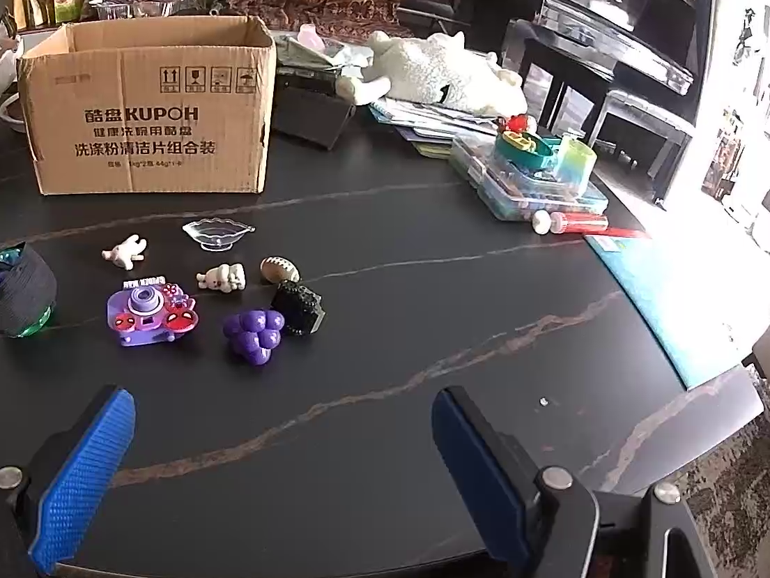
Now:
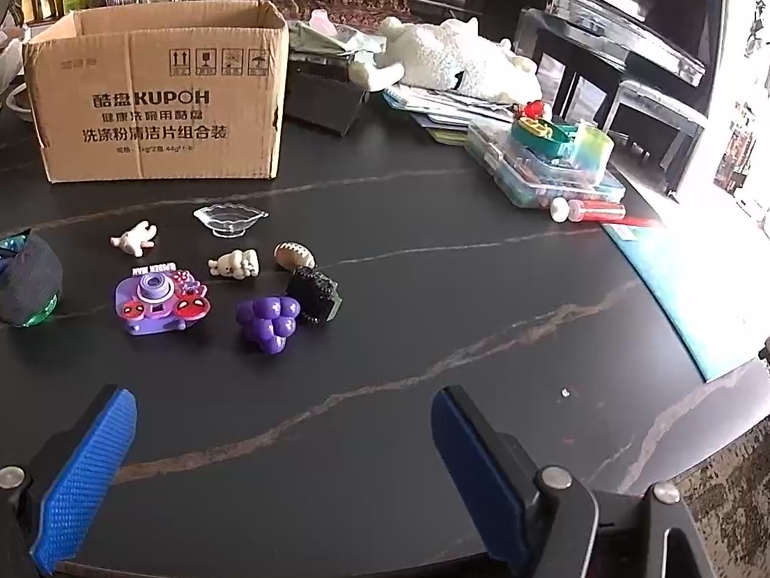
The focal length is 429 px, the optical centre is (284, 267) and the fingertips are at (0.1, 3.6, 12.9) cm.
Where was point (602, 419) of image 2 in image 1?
[581, 427]
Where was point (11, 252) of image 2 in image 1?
[6, 265]
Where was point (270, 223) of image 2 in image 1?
[256, 237]
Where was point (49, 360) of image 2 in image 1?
[43, 370]
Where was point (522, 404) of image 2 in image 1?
[505, 412]
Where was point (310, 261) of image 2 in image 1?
[295, 275]
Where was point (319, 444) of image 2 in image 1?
[304, 451]
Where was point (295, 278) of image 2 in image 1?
[280, 292]
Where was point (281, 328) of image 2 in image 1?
[266, 341]
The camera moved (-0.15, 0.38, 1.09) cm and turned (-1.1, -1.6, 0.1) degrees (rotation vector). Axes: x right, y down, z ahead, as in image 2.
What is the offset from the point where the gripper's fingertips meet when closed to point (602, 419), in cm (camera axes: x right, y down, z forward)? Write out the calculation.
In image 1: (581, 427)
Lens distortion: too large to triangulate
Depth ≈ 23.5 cm
Right of the camera ≈ 23.3 cm
Down from the camera ≈ 11.1 cm
Offset = (right, down, depth) - fingertips = (23.3, 11.1, 23.5) - (0.1, 3.6, 12.9) = (23.2, 7.5, 10.6) cm
Is that point where the fingertips would close? no
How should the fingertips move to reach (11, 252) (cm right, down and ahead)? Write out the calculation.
In image 1: (6, 265)
Lens distortion: too large to triangulate
Depth ≈ 23.5 cm
Right of the camera ≈ -17.5 cm
Down from the camera ≈ -1.0 cm
Offset = (right, down, depth) - fingertips = (-17.5, -1.0, 23.5) - (0.1, 3.6, 12.9) = (-17.6, -4.6, 10.6) cm
Is that point where the fingertips would close? no
